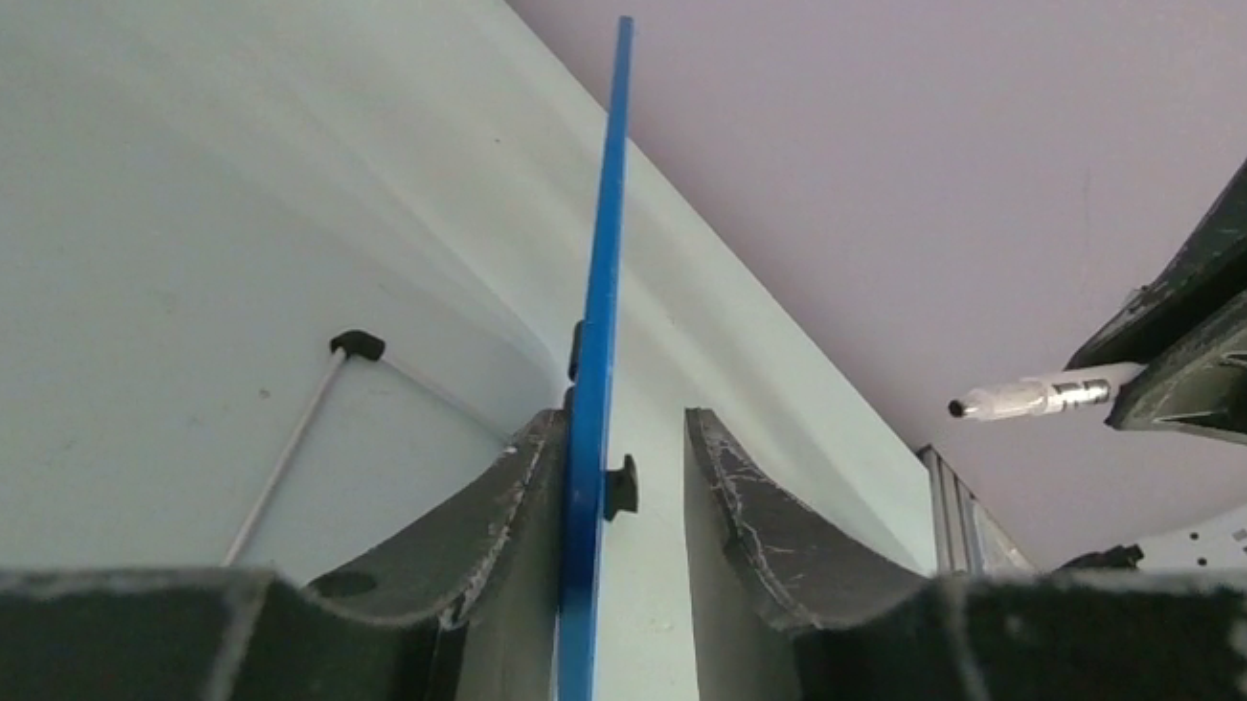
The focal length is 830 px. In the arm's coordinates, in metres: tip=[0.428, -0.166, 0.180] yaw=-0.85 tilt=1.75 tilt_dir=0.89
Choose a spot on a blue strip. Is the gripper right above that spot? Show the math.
Blue strip: at (596, 341)
Going straight down, the gripper lands: below the picture
Gap right in the picture: about -0.007 m
Gap up in the picture: about 0.021 m
Picture right, in the arm's axes = (cos(yaw), sin(yaw)) = (cos(-0.85), sin(-0.85)) = (0.660, -0.751)
Picture up, in the arm's axes = (-sin(yaw), cos(yaw)) = (0.751, 0.660)
Move = gap right * picture right + gap up * picture up = -0.007 * (0.660, -0.751) + 0.021 * (0.751, 0.660) = (0.011, 0.019) m
New position = tip + move = (0.428, -0.166) + (0.011, 0.019) = (0.439, -0.147) m
Distance to move = sqrt(0.011^2 + 0.019^2) = 0.022 m
Lined up (within 0.02 m)? 0.022 >= 0.02, so no
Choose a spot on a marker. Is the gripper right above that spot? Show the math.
Marker: at (1087, 387)
Going straight down, the gripper lands: below the picture
Gap right in the picture: about 0.116 m
Gap up in the picture: about 0.056 m
Picture right, in the arm's axes = (cos(yaw), sin(yaw)) = (cos(-0.85), sin(-0.85)) = (0.660, -0.751)
Picture up, in the arm's axes = (-sin(yaw), cos(yaw)) = (0.751, 0.660)
Move = gap right * picture right + gap up * picture up = 0.116 * (0.660, -0.751) + 0.056 * (0.751, 0.660) = (0.119, -0.050) m
New position = tip + move = (0.428, -0.166) + (0.119, -0.050) = (0.547, -0.216) m
Distance to move = sqrt(0.119^2 + (-0.050)^2) = 0.129 m
Lined up (within 0.02 m)? 0.129 >= 0.02, so no
